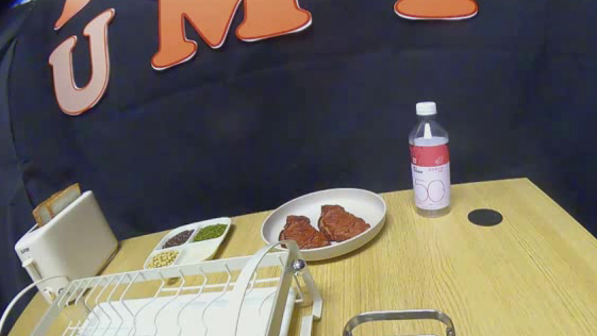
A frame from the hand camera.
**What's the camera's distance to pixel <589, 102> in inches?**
About 19.6 inches

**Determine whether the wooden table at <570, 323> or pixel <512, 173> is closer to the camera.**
The wooden table at <570, 323>

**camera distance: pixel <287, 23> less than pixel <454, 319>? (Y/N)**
N

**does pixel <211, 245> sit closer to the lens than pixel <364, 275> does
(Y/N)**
N

